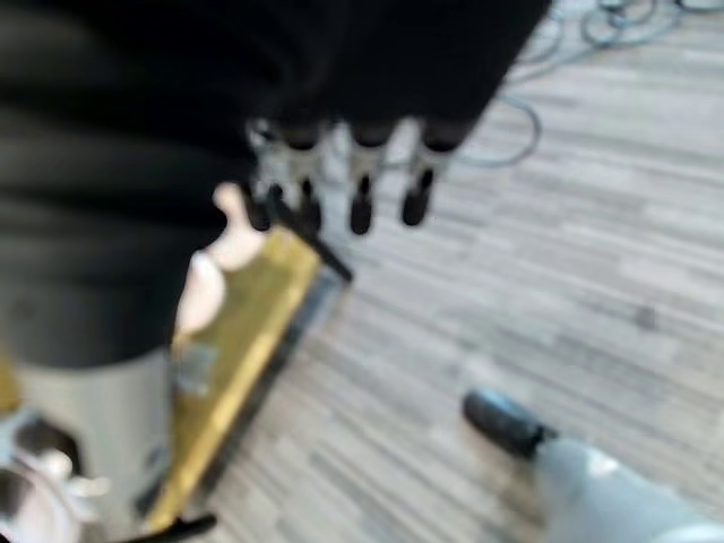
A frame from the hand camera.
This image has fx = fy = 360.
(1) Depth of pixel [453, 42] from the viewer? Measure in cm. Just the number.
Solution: 7.4
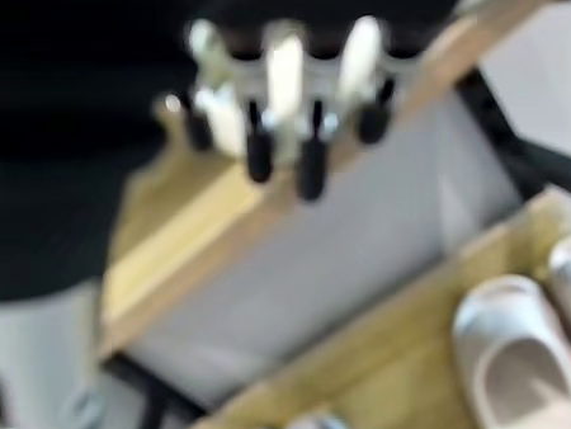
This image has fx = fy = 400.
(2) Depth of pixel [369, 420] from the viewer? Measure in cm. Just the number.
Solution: 50.2
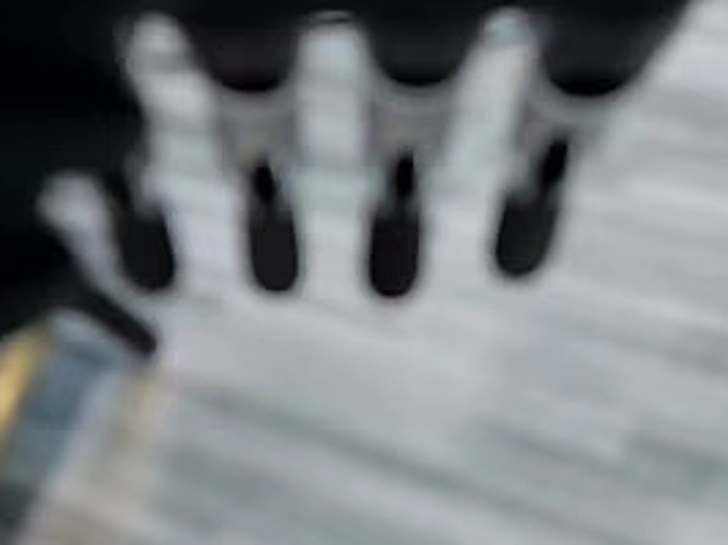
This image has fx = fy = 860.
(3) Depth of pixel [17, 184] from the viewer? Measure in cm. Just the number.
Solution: 11.5
